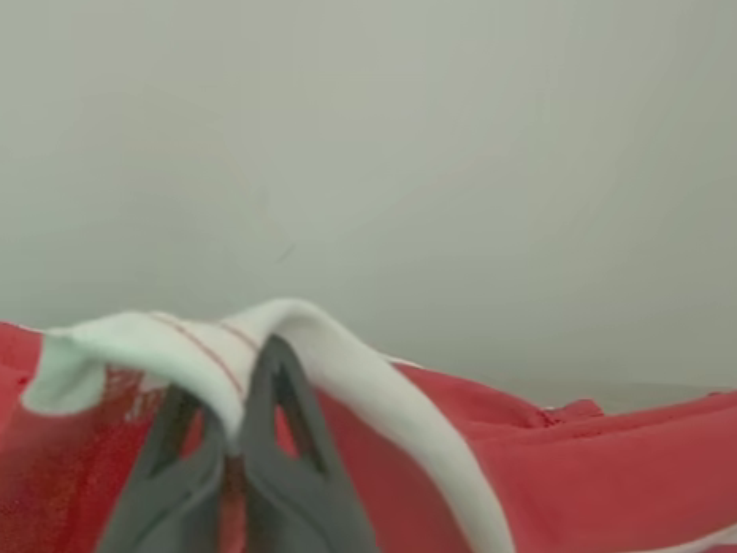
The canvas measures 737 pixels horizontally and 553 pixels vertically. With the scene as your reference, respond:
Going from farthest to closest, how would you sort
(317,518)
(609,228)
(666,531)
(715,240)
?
(715,240)
(609,228)
(666,531)
(317,518)

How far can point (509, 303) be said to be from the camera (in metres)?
0.68

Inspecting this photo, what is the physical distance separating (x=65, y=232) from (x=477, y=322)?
0.35m

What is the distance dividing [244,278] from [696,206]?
0.42 metres

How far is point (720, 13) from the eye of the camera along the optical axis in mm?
628

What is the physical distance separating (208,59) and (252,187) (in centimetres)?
9.0

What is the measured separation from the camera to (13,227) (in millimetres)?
437

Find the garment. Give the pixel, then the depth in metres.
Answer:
(634, 528), 0.207 metres

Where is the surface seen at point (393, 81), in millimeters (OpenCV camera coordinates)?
(14, -125, 520)

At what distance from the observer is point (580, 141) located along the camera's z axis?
625 mm

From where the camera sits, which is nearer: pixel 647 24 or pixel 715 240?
pixel 647 24

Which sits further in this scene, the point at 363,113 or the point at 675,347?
the point at 675,347

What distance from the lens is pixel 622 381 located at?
811 millimetres

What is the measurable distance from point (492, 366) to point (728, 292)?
0.872 ft

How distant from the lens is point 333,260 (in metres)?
0.57

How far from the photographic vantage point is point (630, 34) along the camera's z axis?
0.60 metres

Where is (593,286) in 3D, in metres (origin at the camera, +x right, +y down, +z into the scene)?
(0.191, 0.010, 0.717)

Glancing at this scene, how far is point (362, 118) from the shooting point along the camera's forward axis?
52.1 centimetres
